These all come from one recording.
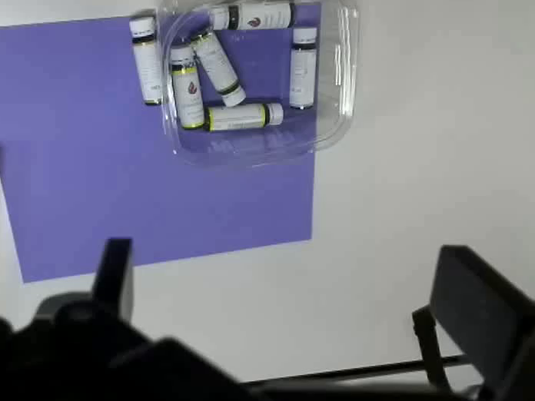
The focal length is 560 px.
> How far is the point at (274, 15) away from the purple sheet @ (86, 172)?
around 9.2 inches
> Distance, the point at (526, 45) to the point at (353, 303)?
around 13.9 inches
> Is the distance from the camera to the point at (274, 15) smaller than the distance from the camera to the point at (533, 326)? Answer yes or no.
no
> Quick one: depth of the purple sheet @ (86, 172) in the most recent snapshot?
around 21.3 inches
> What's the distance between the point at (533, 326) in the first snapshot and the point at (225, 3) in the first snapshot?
around 17.6 inches
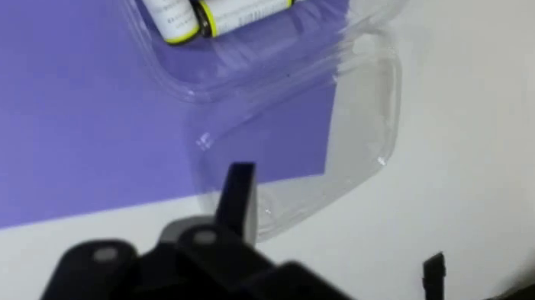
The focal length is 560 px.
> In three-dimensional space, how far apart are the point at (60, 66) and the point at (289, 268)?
around 10.7 inches
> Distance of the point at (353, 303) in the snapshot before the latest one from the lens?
around 28.9 inches
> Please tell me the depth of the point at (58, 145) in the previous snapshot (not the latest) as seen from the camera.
around 20.5 inches
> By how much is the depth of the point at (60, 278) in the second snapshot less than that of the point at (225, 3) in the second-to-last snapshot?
16.1 inches
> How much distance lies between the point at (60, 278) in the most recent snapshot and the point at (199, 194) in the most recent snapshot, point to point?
around 12.4 inches
